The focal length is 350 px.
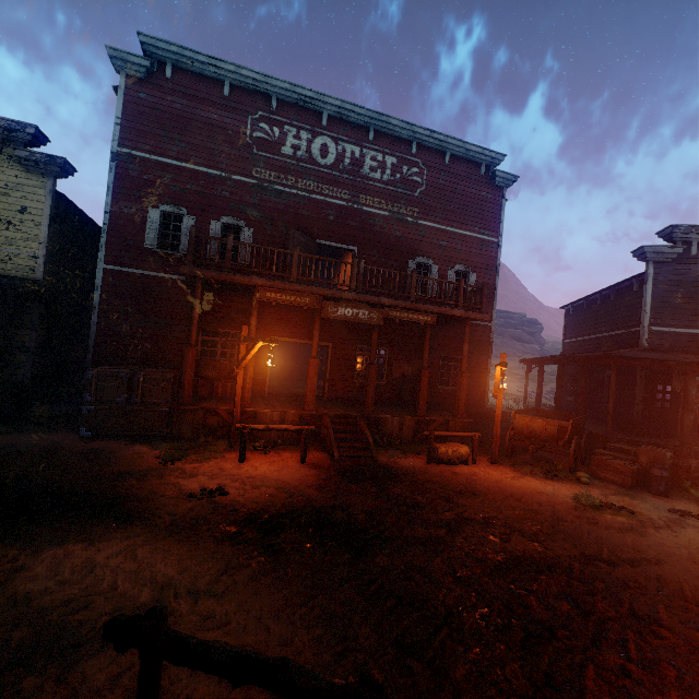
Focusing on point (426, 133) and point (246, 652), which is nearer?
point (246, 652)

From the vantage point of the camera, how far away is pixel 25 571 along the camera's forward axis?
13.0ft

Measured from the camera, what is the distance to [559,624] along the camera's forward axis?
400 cm

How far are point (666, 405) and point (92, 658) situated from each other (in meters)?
17.4

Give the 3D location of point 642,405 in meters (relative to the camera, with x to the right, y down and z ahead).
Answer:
(11.19, 2.15, 13.34)

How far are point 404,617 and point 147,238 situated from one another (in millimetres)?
13032

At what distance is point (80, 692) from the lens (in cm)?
271

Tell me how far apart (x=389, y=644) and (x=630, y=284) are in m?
16.8

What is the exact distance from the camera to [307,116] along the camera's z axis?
13.8 meters

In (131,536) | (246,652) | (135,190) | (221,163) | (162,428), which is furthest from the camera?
(221,163)

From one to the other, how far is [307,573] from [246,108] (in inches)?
591

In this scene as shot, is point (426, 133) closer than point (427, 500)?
No

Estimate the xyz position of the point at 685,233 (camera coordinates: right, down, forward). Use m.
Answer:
(12.61, -4.37, 13.12)

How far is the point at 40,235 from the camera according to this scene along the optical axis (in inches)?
435

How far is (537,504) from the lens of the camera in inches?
304

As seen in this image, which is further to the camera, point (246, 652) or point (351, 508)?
point (351, 508)

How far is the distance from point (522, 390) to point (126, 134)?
1442 inches

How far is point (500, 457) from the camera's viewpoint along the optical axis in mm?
11312

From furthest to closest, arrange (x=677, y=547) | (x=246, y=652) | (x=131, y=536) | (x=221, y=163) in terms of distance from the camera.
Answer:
(x=221, y=163)
(x=677, y=547)
(x=131, y=536)
(x=246, y=652)

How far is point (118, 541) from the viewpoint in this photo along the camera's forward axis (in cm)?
474

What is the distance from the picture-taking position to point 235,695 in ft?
9.22

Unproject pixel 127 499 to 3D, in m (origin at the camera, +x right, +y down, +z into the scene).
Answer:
(-3.82, 2.58, 6.00)

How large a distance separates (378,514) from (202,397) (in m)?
7.61
